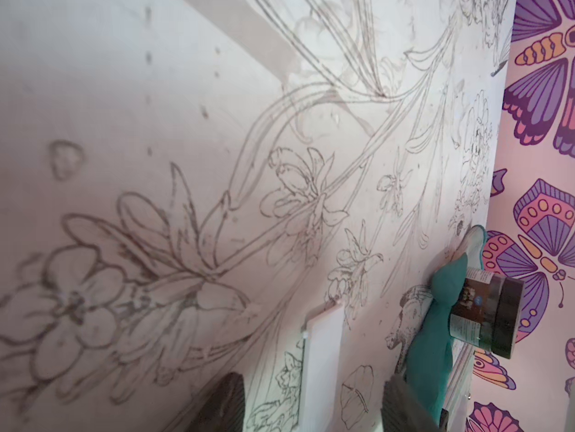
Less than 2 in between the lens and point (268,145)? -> no
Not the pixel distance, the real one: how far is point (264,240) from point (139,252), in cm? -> Roughly 3.8 cm in a straight line.
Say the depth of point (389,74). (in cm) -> It's roughly 14.5 cm from the lens.
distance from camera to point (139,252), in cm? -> The camera is 7.2 cm from point (139,252).
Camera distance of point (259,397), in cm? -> It's 10.9 cm away.
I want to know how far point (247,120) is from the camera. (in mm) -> About 88 mm.
